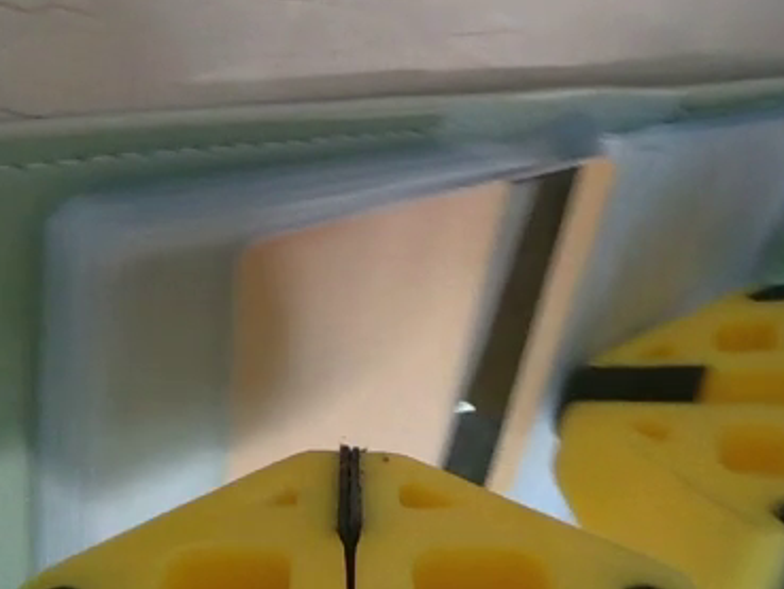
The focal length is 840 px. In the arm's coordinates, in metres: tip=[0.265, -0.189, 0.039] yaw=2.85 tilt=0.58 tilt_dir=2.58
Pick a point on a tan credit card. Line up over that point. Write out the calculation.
Tan credit card: pixel (358, 330)
Going straight down, the gripper lands at: (282, 404)
Gap right in the picture ≈ 0.011 m
Gap up in the picture ≈ 0.006 m
Picture right, in the arm's axes = (cos(yaw), sin(yaw)) = (cos(2.85), sin(2.85)) = (-0.958, 0.287)
Picture up, in the arm's axes = (-sin(yaw), cos(yaw)) = (-0.287, -0.958)
Move = gap right × picture right + gap up × picture up = 0.011 × (-0.958, 0.287) + 0.006 × (-0.287, -0.958) = (-0.012, -0.003) m
New position = tip + move = (0.265, -0.189) + (-0.012, -0.003) = (0.253, -0.192) m
Length of the move = √((-0.012)² + (-0.003)²) = 0.012 m
Lined up already (within 0.02 m)? 0.012 < 0.02, so yes
